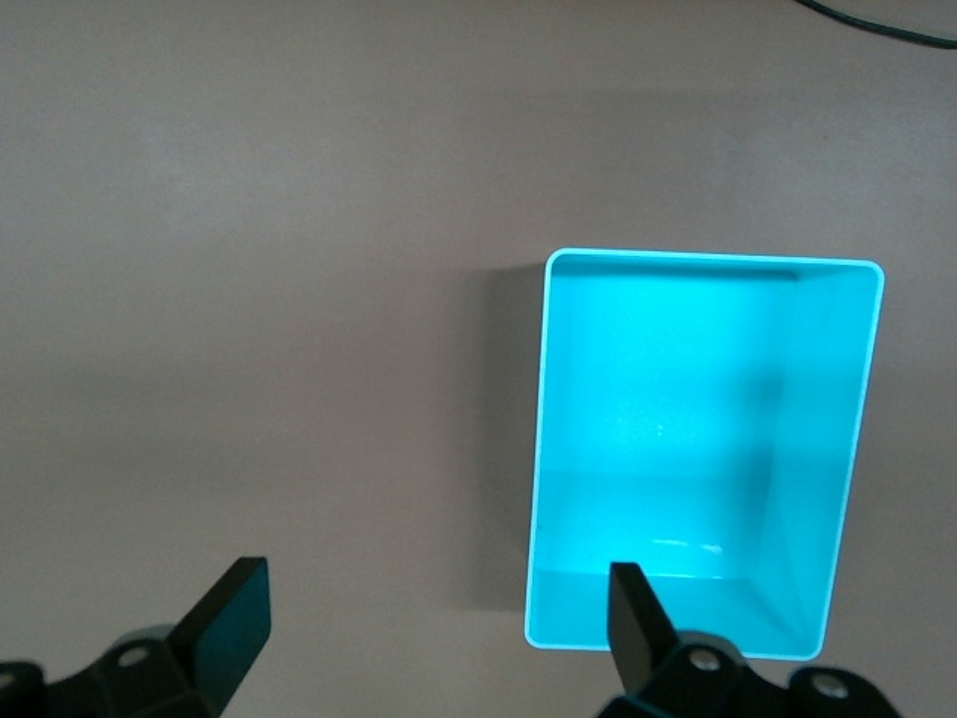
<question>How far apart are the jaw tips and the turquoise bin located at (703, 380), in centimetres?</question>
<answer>41.9 centimetres.</answer>
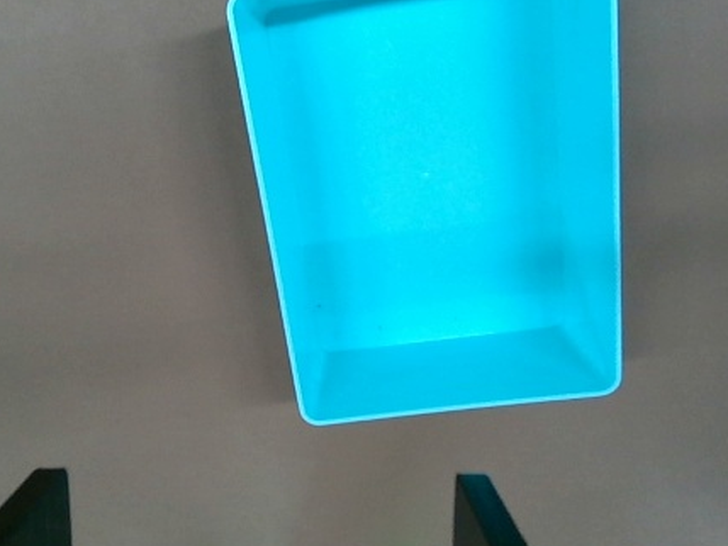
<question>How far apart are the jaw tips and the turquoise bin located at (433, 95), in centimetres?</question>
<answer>41.2 centimetres.</answer>
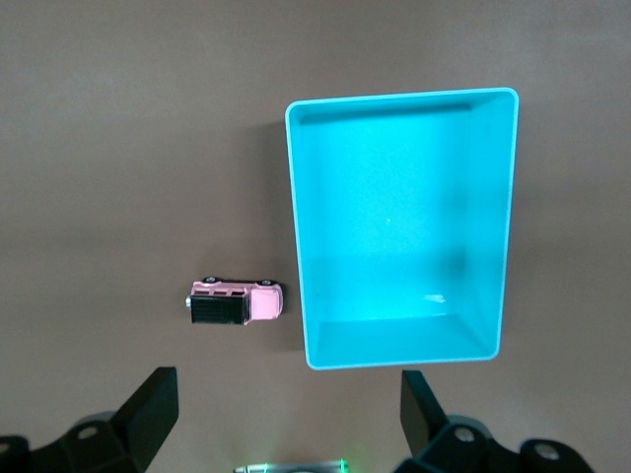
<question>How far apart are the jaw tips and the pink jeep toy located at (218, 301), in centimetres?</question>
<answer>33.2 centimetres.</answer>
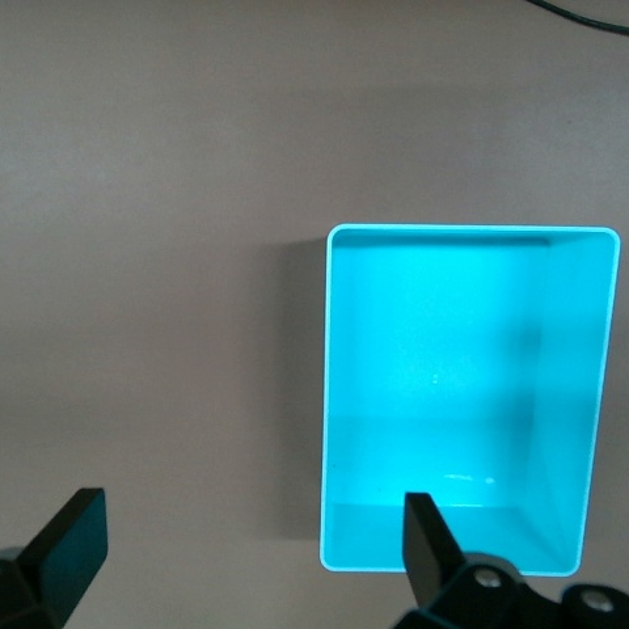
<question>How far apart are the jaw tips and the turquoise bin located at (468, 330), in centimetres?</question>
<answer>41.4 centimetres.</answer>
